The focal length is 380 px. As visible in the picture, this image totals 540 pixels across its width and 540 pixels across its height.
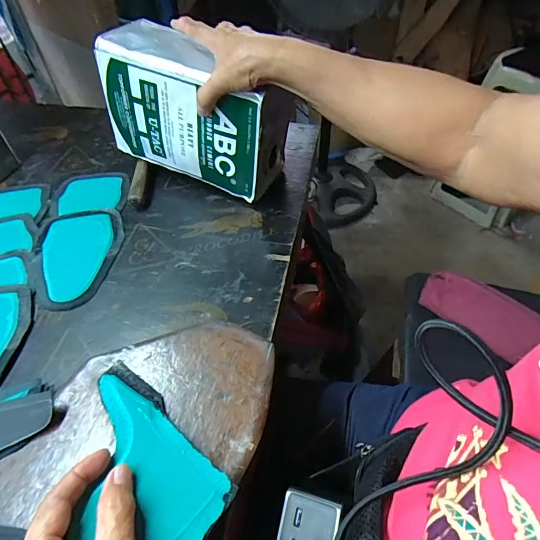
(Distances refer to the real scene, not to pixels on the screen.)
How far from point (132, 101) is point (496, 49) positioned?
5.654 ft

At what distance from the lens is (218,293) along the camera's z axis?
1.382 feet

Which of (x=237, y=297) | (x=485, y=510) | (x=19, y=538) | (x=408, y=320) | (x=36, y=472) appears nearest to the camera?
(x=485, y=510)

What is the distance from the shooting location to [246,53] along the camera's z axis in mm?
373

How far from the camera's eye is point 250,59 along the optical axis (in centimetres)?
37.2

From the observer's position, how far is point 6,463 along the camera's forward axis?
11.37 inches

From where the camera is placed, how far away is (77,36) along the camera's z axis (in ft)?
4.68

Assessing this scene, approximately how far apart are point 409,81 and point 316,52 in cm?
9.2

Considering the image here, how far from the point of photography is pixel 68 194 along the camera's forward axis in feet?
1.79

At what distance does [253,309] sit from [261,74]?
24.0 centimetres

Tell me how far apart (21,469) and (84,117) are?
62.9 centimetres

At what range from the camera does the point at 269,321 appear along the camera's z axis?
1.285 feet

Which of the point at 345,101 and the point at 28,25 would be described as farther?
the point at 28,25

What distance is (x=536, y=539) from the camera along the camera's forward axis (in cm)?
16.1

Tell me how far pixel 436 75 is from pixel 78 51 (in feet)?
5.28

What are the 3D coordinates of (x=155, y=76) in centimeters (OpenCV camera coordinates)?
(-13.5, -22.7, 44.5)

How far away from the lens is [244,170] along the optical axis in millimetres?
486

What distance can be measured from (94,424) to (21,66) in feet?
7.12

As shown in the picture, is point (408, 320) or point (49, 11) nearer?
point (408, 320)

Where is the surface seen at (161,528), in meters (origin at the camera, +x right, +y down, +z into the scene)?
(-0.068, 0.161, 0.236)

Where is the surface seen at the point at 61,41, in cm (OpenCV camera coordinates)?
(-85.2, -93.4, 154.2)

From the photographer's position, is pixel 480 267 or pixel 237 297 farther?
pixel 480 267

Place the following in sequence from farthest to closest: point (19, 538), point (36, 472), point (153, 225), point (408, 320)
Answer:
point (408, 320) > point (153, 225) > point (36, 472) > point (19, 538)
